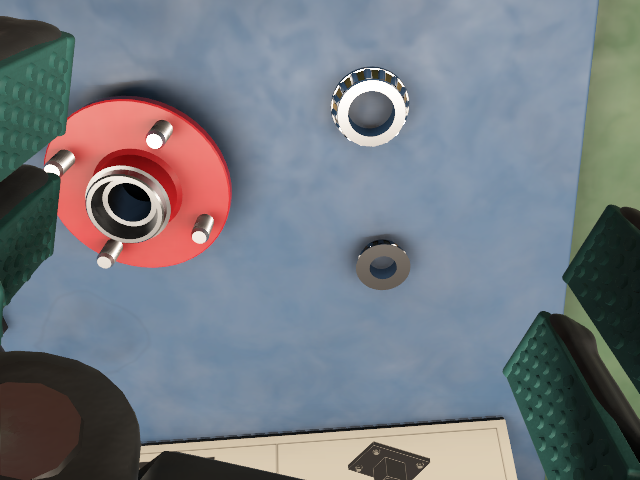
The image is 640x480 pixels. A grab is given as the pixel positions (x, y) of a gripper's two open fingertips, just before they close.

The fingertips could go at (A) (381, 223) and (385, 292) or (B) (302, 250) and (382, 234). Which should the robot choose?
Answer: A

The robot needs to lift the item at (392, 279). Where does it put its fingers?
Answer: [[341, 264], [422, 253]]

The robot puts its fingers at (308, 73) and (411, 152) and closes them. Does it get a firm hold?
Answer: Yes

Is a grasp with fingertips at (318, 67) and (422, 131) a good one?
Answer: Yes

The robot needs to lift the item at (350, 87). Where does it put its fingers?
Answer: [[317, 116], [422, 92]]

